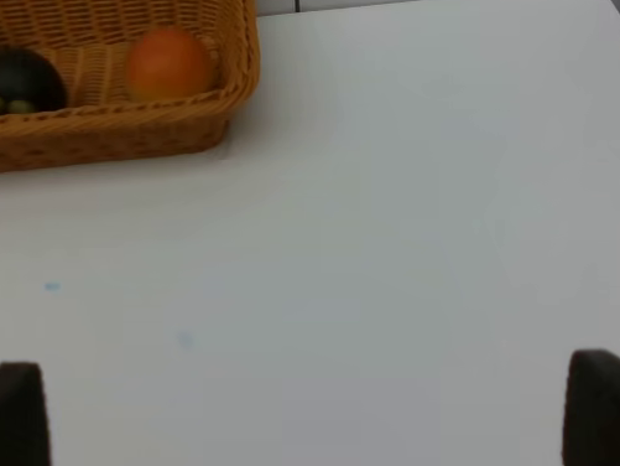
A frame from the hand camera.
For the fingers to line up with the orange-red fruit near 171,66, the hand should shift 0.08 meters to the left.
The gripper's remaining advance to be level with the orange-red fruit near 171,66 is 0.44 meters.
